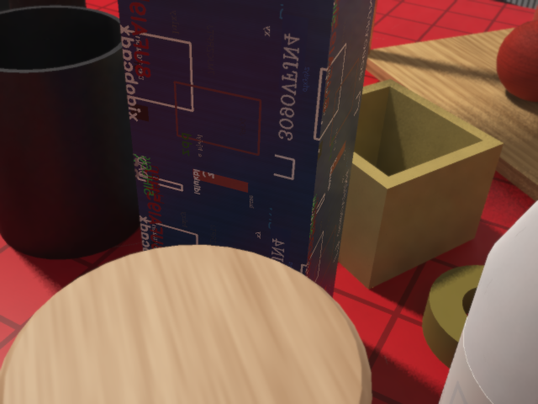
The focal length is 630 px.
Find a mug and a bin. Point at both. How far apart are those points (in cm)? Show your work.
Mug: at (64, 133), depth ~ 30.7 cm
Bin: at (415, 197), depth ~ 32.1 cm
Gap in the image plane ~ 17.8 cm
Depth gap = 32.1 - 30.7 = 1.4 cm
Total distance = sqrt(gap in the image plane**2 + depth gap**2) = sqrt(17.8**2 + 1.4**2) = 17.9 cm
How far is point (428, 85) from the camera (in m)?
0.526
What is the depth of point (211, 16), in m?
0.182
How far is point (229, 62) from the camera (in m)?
0.189
